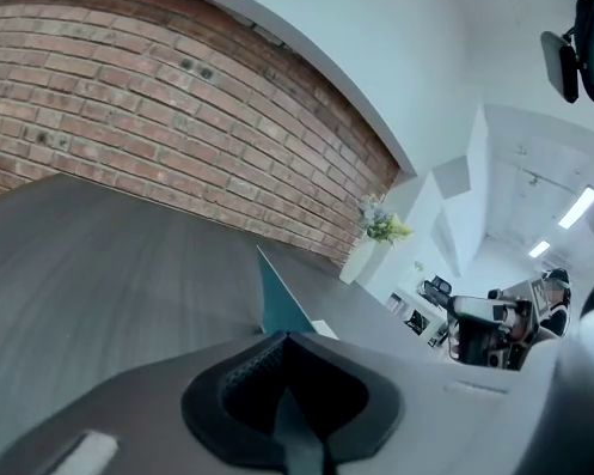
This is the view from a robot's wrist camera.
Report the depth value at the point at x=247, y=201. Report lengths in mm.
647mm.
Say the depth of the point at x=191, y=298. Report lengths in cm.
I'd say 23.9cm.
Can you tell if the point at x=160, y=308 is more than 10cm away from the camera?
yes
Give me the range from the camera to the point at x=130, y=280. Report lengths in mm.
About 195mm from the camera.
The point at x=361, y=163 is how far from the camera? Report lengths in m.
0.842m from the camera.
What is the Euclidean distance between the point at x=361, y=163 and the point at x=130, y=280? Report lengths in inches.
Roughly 37.5in.
